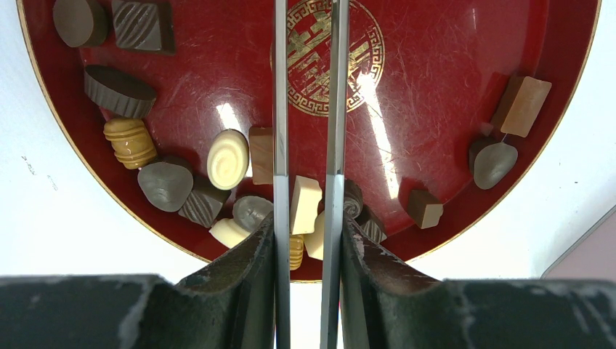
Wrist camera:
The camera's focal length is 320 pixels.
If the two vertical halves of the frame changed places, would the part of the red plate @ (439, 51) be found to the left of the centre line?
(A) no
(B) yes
(B)
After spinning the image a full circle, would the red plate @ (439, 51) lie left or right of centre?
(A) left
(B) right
(B)
